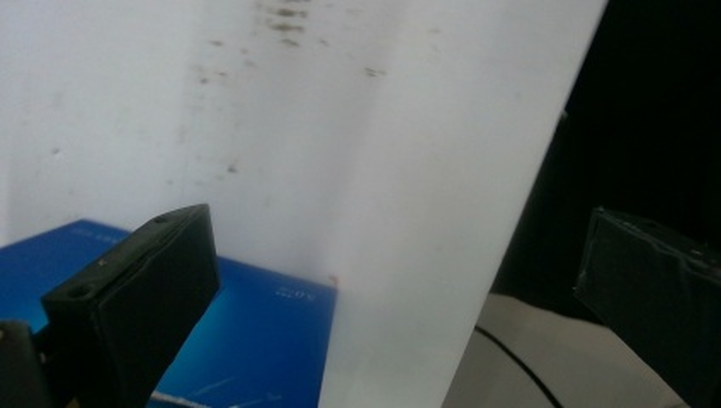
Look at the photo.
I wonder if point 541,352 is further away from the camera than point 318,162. yes
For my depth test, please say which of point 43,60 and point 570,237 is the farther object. Point 570,237, it's more distant.
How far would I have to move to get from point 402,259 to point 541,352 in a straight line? Close to 42.8 in.
